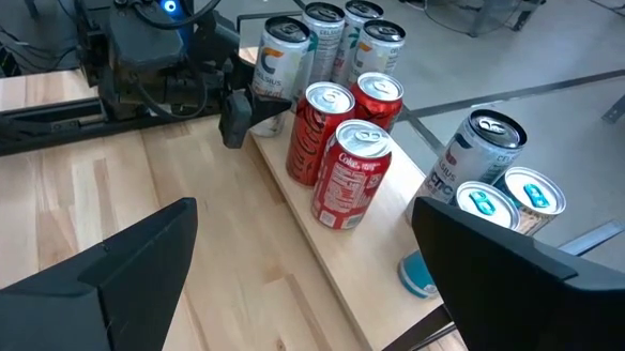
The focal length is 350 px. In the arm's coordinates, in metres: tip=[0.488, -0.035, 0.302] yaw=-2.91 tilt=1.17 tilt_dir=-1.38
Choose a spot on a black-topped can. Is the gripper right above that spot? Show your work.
Black-topped can: at (383, 34)
Where the gripper would land: below the picture
Offset right in the picture ≈ 0.127 m
Offset up in the picture ≈ 0.348 m
Picture right, in the arm's axes = (cos(yaw), sin(yaw)) = (cos(-2.91), sin(-2.91)) = (-0.973, -0.230)
Picture up, in the arm's axes = (-sin(yaw), cos(yaw)) = (0.230, -0.973)
Move = offset right × picture right + offset up × picture up = 0.127 × (-0.973, -0.230) + 0.348 × (0.230, -0.973) = (-0.044, -0.368) m
New position = tip + move = (0.488, -0.035) + (-0.044, -0.368) = (0.444, -0.403) m
Distance to move = √((-0.044)² + (-0.368)²) = 0.371 m
Lined up (within 0.02 m)? 0.371 ≥ 0.02, so no
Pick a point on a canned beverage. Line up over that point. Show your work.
Canned beverage: at (533, 192)
Where the gripper would land: below the picture
Offset right in the picture ≈ 0.223 m
Offset up in the picture ≈ 0.129 m
Picture right, in the arm's axes = (cos(yaw), sin(yaw)) = (cos(-2.91), sin(-2.91)) = (-0.973, -0.230)
Picture up, in the arm's axes = (-sin(yaw), cos(yaw)) = (0.230, -0.973)
Move = offset right × picture right + offset up × picture up = 0.223 × (-0.973, -0.230) + 0.129 × (0.230, -0.973) = (-0.187, -0.177) m
New position = tip + move = (0.488, -0.035) + (-0.187, -0.177) = (0.301, -0.212) m
Distance to move = √((-0.187)² + (-0.177)²) = 0.257 m
Lined up already (within 0.02 m)? 0.257 ≥ 0.02, so no
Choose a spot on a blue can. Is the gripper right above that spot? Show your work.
Blue can: at (414, 275)
Where the gripper would land: below the picture
Offset right in the picture ≈ 0.146 m
Offset up in the picture ≈ 0.103 m
Picture right, in the arm's axes = (cos(yaw), sin(yaw)) = (cos(-2.91), sin(-2.91)) = (-0.973, -0.230)
Picture up, in the arm's axes = (-sin(yaw), cos(yaw)) = (0.230, -0.973)
Move = offset right × picture right + offset up × picture up = 0.146 × (-0.973, -0.230) + 0.103 × (0.230, -0.973) = (-0.118, -0.134) m
New position = tip + move = (0.488, -0.035) + (-0.118, -0.134) = (0.370, -0.169) m
Distance to move = √((-0.118)² + (-0.134)²) = 0.179 m
Lined up (within 0.02 m)? 0.179 ≥ 0.02, so no
